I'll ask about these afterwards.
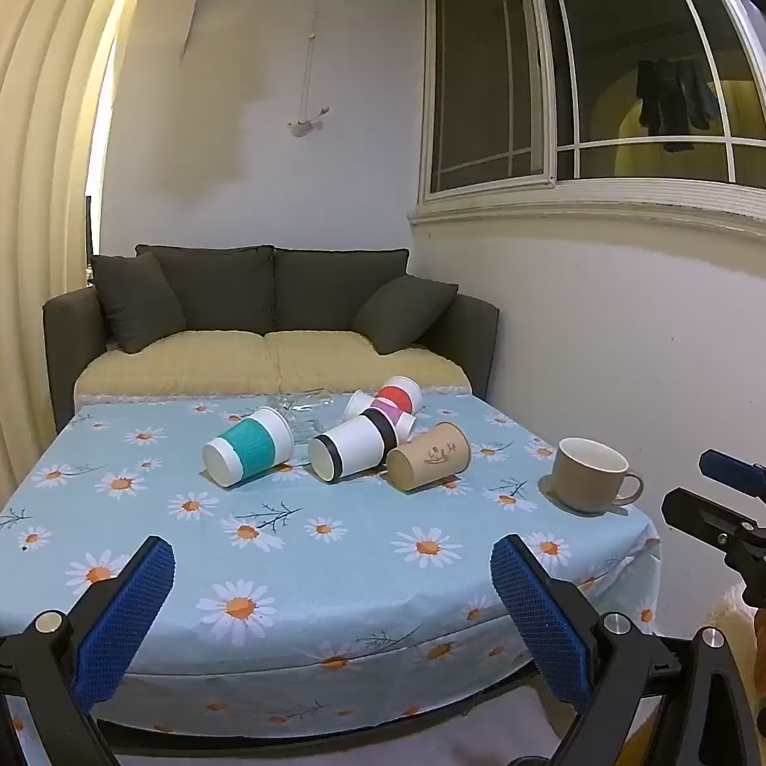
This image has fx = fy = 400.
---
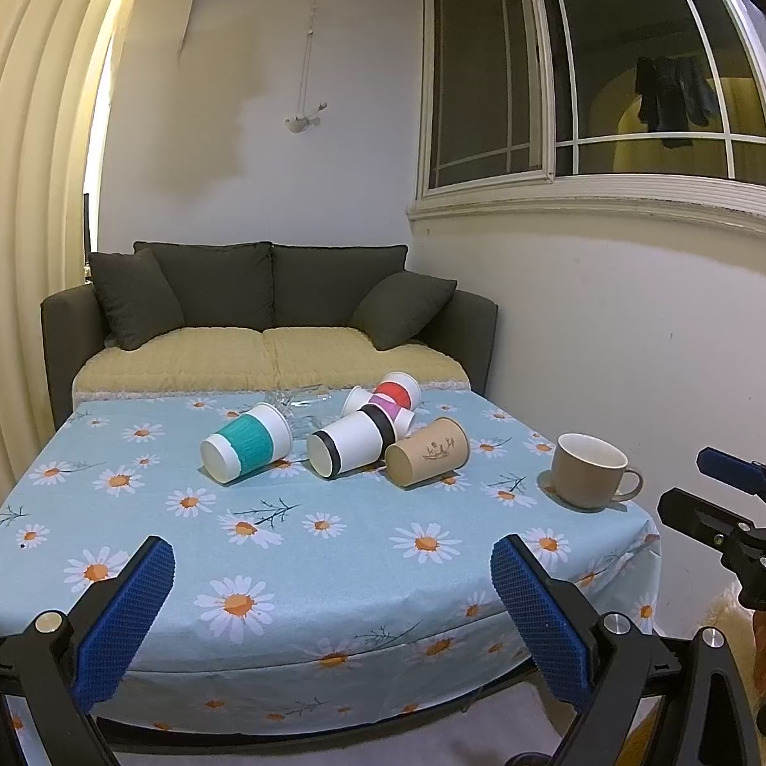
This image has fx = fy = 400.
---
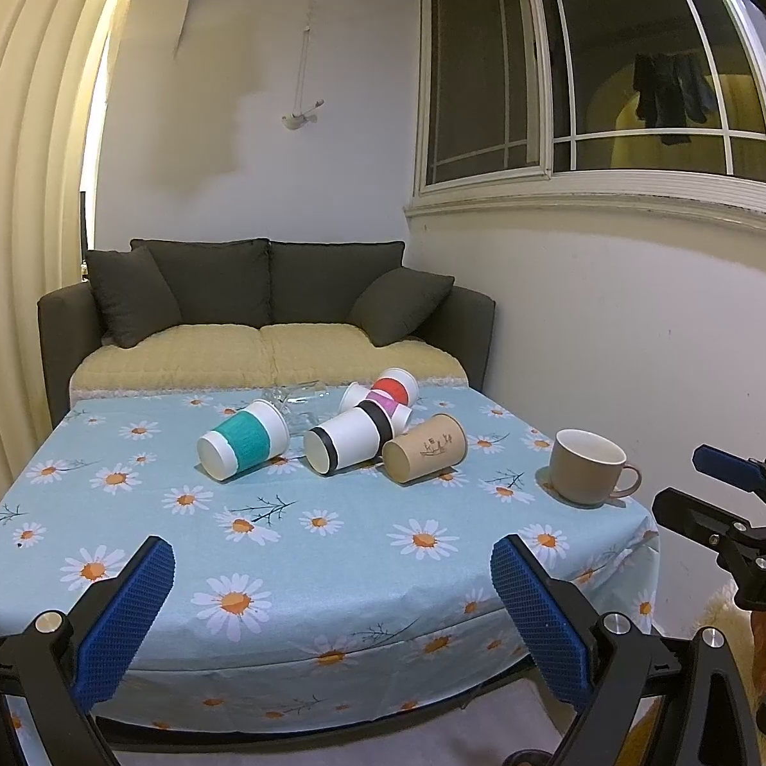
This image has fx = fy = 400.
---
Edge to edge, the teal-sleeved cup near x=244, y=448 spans 6 cm.
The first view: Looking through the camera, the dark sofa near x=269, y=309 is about 148 cm away.
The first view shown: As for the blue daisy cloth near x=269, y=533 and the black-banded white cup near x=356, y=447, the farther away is the black-banded white cup.
